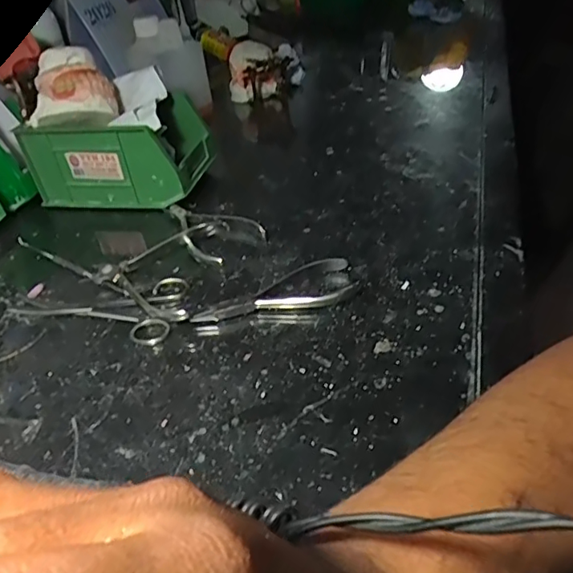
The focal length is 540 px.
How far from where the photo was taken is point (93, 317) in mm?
417

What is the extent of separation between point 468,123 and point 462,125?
10mm

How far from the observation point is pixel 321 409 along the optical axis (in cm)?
32.0

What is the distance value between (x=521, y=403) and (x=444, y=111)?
1.820 feet

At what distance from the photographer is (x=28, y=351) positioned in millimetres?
391

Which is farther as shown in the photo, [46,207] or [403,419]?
[46,207]

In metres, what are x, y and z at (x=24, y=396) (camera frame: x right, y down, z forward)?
(-0.174, 0.073, 0.358)

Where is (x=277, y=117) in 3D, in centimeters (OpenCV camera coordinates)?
(-1.4, -25.2, 80.3)

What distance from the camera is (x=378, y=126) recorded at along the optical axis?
0.66 meters

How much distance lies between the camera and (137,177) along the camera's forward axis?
53.6 cm

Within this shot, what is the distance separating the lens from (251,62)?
763mm

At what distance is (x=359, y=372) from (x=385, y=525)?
19.1 centimetres

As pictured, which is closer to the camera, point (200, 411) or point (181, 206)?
point (200, 411)

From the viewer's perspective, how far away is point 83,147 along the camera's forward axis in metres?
0.53

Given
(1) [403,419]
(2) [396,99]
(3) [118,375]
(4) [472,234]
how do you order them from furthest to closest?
(2) [396,99] > (4) [472,234] > (3) [118,375] > (1) [403,419]

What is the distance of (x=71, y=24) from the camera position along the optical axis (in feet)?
2.65

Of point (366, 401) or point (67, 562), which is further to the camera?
point (366, 401)

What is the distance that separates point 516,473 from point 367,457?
0.353ft

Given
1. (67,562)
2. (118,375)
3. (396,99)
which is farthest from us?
(396,99)

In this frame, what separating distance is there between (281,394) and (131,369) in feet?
0.35

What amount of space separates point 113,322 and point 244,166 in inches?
16.95

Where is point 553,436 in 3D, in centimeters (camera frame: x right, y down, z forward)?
(10.6, 6.0, 21.3)

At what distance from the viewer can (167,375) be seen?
35.9 cm
